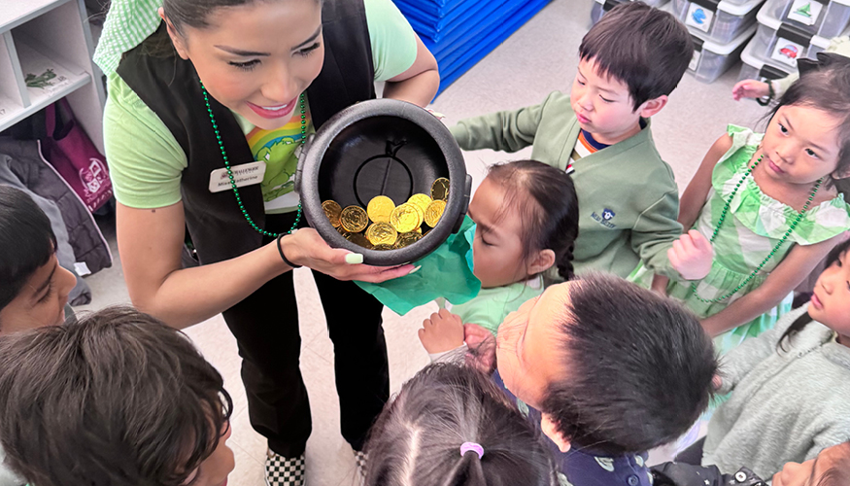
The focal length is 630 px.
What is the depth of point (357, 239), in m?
1.066
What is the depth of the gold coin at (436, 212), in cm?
104.4
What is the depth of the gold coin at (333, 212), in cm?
105.0
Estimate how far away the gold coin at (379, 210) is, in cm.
108.7
